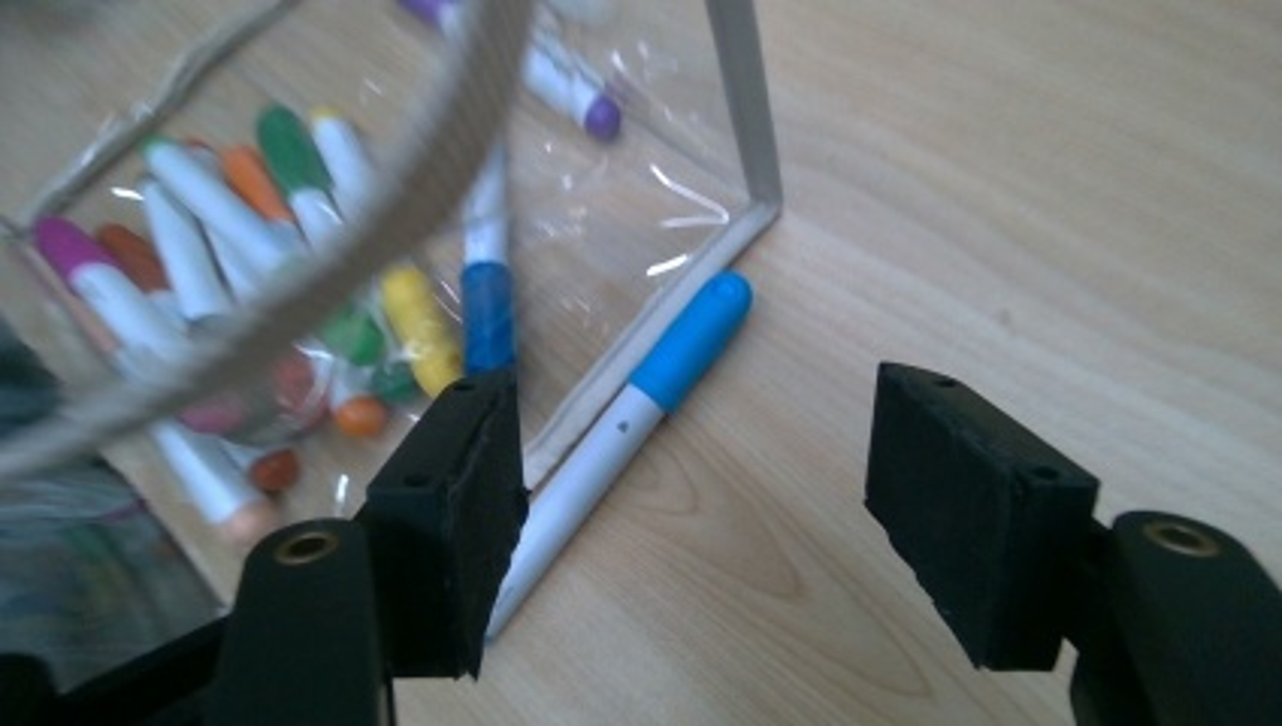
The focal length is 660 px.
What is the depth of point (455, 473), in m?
0.073
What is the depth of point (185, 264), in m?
0.231
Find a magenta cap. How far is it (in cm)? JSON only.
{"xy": [68, 249], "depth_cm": 24.2}
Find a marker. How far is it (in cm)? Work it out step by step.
Pixel: (690, 343)
Opposite edges: (587, 433), (625, 464)
Size in the image = √((625 - 587)² + (464 - 433)²) = 49 px
Real size ≈ 1.4 cm
Depth = focal length × real size / size in the image = 660 × 1.4 / 49 = 18.9 cm
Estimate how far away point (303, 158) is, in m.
0.242
